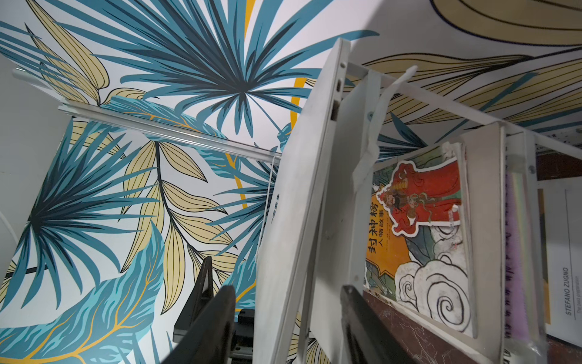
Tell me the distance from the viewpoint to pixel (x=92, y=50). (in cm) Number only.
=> 34.8
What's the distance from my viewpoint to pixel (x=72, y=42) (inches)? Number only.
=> 13.2
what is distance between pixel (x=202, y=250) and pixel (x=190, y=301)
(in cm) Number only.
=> 39.0
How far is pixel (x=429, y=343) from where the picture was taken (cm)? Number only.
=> 41.5
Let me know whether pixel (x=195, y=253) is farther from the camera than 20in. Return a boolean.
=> true
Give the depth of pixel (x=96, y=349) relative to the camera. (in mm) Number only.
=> 521
